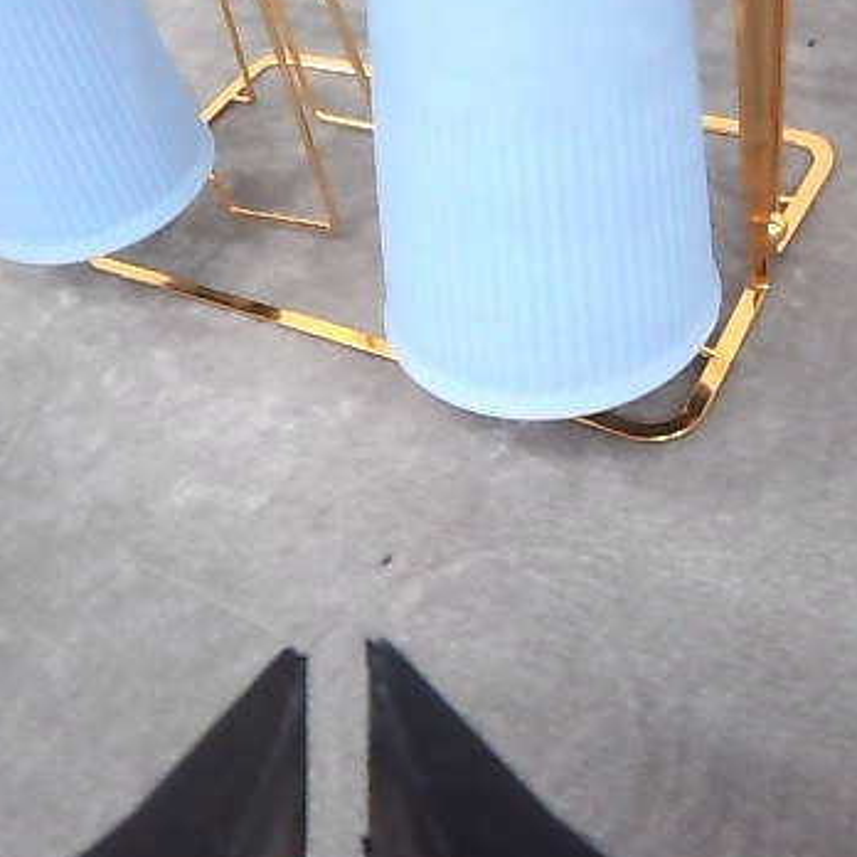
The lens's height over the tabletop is 24.5cm.
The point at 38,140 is 8.0cm above the tabletop.
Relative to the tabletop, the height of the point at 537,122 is 11.1cm.
